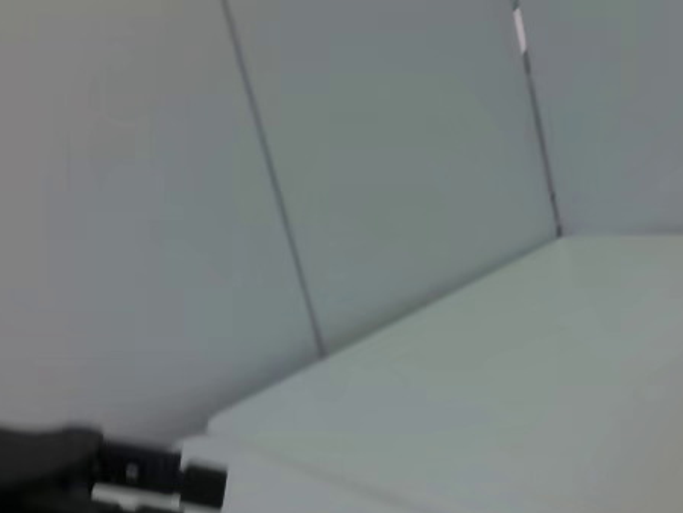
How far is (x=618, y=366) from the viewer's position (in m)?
0.782

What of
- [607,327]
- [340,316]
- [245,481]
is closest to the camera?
[245,481]

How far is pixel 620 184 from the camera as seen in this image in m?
1.117

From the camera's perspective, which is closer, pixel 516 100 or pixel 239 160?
pixel 239 160

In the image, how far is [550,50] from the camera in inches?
43.68

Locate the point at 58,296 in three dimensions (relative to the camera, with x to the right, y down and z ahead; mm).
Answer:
(-262, 37, 852)

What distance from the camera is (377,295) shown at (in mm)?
1051

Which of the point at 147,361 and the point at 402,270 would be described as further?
the point at 402,270

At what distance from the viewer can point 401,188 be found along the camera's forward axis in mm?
1054

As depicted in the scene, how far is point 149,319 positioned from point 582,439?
1.428 feet

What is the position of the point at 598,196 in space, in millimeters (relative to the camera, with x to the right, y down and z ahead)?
(318, -74, 1144)

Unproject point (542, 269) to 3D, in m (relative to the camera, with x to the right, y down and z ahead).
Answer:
(0.239, 0.015, 1.094)

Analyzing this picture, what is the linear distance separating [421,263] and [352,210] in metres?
0.118

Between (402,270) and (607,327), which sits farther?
(402,270)

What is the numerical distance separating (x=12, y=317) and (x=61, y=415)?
104 millimetres

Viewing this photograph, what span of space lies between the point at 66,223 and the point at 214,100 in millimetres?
191

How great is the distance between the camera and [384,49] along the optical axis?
1020 mm

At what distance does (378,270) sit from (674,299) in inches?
12.57

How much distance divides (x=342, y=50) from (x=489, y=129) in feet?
0.750

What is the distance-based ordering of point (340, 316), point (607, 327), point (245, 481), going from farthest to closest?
point (340, 316) > point (607, 327) > point (245, 481)

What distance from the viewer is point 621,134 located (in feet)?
3.570

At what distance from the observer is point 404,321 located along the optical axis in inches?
41.06

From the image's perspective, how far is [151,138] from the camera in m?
0.885
